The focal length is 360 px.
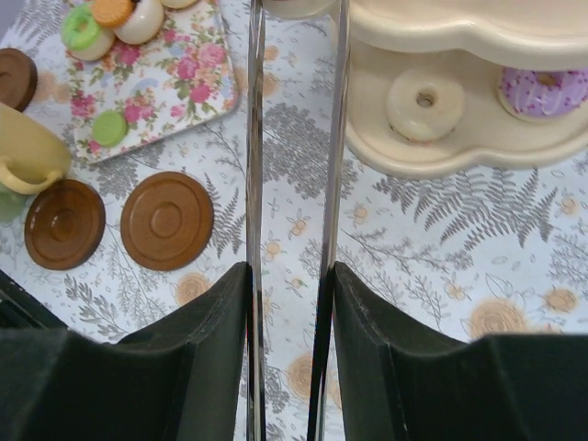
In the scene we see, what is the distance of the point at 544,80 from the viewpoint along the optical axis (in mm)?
297

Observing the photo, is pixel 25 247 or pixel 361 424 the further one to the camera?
pixel 25 247

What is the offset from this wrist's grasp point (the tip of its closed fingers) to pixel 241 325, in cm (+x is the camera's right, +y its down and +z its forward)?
(-1.5, 1.3, -3.6)

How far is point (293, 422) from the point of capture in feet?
1.096

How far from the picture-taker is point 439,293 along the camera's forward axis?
323 millimetres

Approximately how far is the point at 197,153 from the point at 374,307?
0.353 meters

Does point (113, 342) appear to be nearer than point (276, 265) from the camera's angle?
No

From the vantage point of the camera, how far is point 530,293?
0.305 m

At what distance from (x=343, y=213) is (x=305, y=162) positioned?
0.067m

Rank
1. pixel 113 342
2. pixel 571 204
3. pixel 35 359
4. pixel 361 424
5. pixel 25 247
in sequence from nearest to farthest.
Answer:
pixel 35 359, pixel 361 424, pixel 571 204, pixel 113 342, pixel 25 247

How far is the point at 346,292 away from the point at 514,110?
29.5 cm

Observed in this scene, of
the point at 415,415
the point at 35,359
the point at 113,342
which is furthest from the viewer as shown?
the point at 113,342

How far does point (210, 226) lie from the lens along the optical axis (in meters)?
0.381

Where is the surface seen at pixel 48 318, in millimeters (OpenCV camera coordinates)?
(-292, 111, 423)

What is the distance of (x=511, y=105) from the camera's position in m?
0.313

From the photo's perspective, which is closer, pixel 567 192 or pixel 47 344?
pixel 47 344

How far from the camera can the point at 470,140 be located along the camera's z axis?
0.329m

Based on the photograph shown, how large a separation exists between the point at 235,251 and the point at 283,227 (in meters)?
0.056

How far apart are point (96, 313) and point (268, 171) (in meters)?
0.252

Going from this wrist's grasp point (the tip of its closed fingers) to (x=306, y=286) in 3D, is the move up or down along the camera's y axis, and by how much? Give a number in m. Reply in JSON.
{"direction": "down", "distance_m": 0.041}

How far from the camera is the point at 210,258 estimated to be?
382 mm

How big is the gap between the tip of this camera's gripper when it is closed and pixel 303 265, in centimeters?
20.9

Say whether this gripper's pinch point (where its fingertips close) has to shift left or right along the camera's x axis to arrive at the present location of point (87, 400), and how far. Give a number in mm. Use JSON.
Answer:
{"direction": "left", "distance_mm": 21}

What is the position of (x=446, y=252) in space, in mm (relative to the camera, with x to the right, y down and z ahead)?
(138, 25, 327)

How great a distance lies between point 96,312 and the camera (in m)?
0.405

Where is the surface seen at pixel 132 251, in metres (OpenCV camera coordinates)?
(-0.176, 0.029, 0.392)

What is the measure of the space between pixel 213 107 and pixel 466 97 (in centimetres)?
26.4
